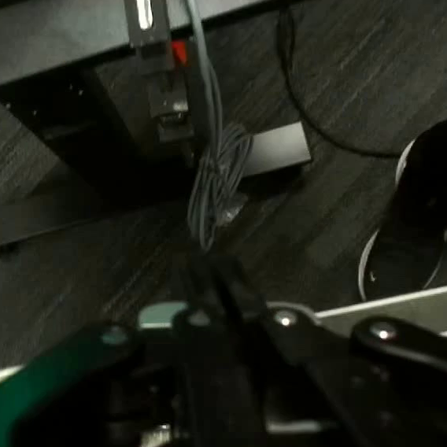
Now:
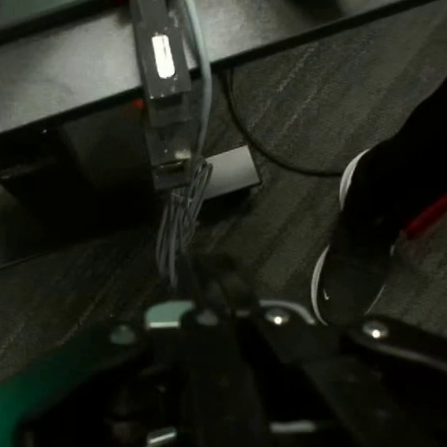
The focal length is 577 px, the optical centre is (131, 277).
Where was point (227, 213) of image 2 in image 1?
[278, 190]
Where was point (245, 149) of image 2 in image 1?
[298, 126]
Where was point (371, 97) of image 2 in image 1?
[438, 77]
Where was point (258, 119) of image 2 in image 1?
[316, 97]
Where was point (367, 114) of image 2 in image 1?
[433, 94]
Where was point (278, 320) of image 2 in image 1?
on the gripper
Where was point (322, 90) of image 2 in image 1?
[386, 68]
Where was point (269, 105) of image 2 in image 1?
[329, 82]
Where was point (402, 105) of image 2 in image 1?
out of view
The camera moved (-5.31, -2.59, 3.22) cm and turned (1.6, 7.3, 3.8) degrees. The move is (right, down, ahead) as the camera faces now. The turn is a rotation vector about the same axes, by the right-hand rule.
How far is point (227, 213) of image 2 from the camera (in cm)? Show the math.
In image 1: (278, 190)
Lens distortion: small
With the camera's turn undone = (278, 190) rotated by (-1.6, -7.3, -3.8) degrees = (196, 201)
Parallax in x = 196 - 227 = -31 px
Pixels from centre = 196 - 131 = 65 px
Depth = (focal length · move right - pixels from centre · move ahead) / parallax = (577 · (-5.31) - 65 · 3.22) / (-31) = (-3063.87 - 209.3) / (-31) = -3273.17 / (-31) = 105.6 cm
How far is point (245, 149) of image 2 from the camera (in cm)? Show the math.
In image 1: (298, 126)
Lens distortion: small
With the camera's turn undone = (298, 126) rotated by (-1.6, -7.3, -3.8) degrees = (211, 139)
Parallax in x = 211 - 245 = -34 px
Pixels from centre = 211 - 131 = 80 px
Depth = (focal length · move right - pixels from centre · move ahead) / parallax = (577 · (-5.31) - 80 · 3.22) / (-34) = (-3063.87 - 257.6) / (-34) = -3321.47 / (-34) = 97.7 cm
